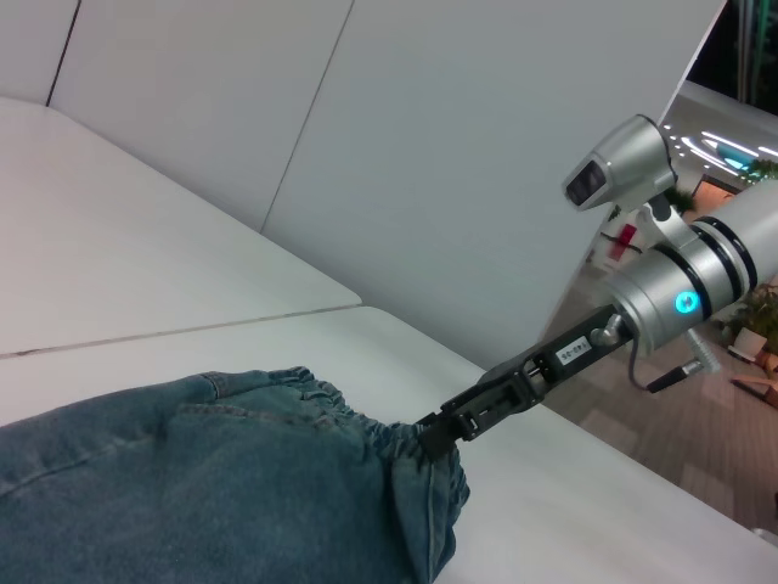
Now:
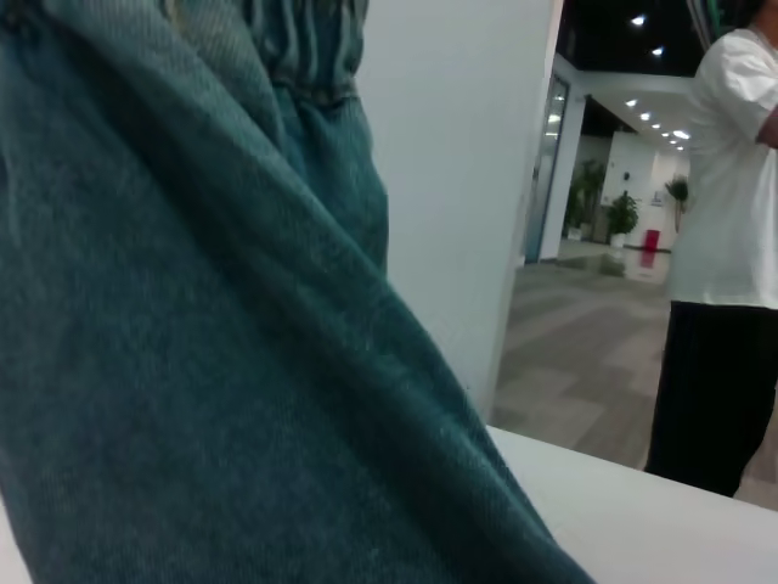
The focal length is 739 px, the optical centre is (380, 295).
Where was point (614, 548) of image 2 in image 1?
[615, 507]
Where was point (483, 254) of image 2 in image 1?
[559, 263]
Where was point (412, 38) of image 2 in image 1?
[559, 74]
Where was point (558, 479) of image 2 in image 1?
[576, 449]
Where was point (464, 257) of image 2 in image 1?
[544, 260]
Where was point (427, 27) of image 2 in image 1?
[574, 70]
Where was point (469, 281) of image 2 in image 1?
[541, 280]
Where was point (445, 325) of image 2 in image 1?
[511, 307]
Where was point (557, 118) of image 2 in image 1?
hidden
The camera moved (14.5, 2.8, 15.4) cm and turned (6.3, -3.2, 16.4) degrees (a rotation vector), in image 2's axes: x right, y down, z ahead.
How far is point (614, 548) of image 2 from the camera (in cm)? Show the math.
Same point in image 1: (615, 507)
Lens distortion: small
With the camera's turn undone = (615, 507) rotated by (-6.3, 3.2, -16.4) degrees = (735, 516)
Disparity in x = 735 - 614 = 121 px
Pixels from centre = 735 - 380 = 355 px
Depth = (focal length * move right - pixels from centre * move ahead) / disparity = (739 * 14.5 - 355 * 15.4) / 121 = (10715.5 - 5467) / 121 = 5248.5 / 121 = 43.4 cm
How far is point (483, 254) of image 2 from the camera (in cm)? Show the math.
Same point in image 1: (559, 263)
Lens distortion: small
With the camera's turn undone = (559, 263) rotated by (-6.3, 3.2, -16.4) degrees = (597, 288)
Disparity in x = 597 - 483 = 114 px
Pixels from centre = 597 - 380 = 217 px
Depth = (focal length * move right - pixels from centre * move ahead) / disparity = (739 * 14.5 - 217 * 15.4) / 114 = (10715.5 - 3341.8) / 114 = 7373.7 / 114 = 64.7 cm
